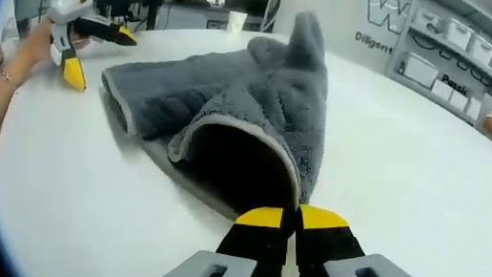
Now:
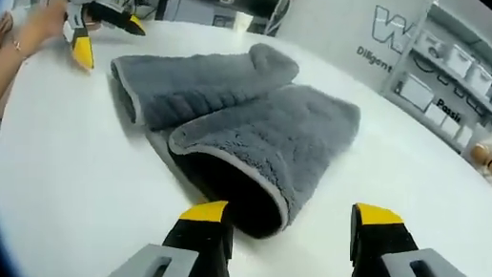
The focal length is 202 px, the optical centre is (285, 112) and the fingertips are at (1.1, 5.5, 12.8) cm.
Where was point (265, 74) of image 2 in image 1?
[268, 67]
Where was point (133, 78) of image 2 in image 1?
[124, 87]
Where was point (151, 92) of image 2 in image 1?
[141, 97]
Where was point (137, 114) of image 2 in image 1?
[129, 122]
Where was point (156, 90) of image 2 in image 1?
[147, 94]
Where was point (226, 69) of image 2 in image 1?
[225, 66]
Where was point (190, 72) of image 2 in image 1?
[185, 73]
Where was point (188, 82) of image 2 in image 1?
[183, 83]
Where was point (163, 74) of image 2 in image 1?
[156, 79]
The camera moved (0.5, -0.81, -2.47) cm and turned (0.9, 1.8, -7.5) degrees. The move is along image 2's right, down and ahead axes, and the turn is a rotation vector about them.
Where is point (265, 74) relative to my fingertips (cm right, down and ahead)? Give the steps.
Same point in image 1: (268, 67)
Lens distortion: small
With the camera's turn undone = (268, 67) rotated by (-0.9, -1.8, 7.5) degrees = (267, 68)
Shift in y = 68 − 74 = -6 px, too small to triangulate
Depth by eye ≈ 33.9 cm
Right of the camera = (x − centre x) × depth ÷ focal length = (265 − 285) × 33.9 ÷ 202 = -3.4 cm
Down from the camera = (y − centre y) × depth ÷ focal length = (74 − 112) × 33.9 ÷ 202 = -6.4 cm
From the fingertips = (right, down, depth) − fingertips = (-3.4, -6.4, 33.9) − (1.1, 5.5, 12.8) = (-4.5, -11.9, 21.1) cm
Would closing now pinch that exact spot? no
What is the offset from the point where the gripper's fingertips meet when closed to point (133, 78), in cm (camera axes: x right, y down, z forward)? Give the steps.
Same point in image 1: (124, 87)
Lens distortion: too large to triangulate
Depth by eye ≈ 17.7 cm
Right of the camera ≈ -17.1 cm
Down from the camera ≈ -3.8 cm
From the fingertips = (right, down, depth) − fingertips = (-17.1, -3.8, 17.7) − (1.1, 5.5, 12.8) = (-18.2, -9.3, 4.9) cm
Would closing now pinch that exact spot? no
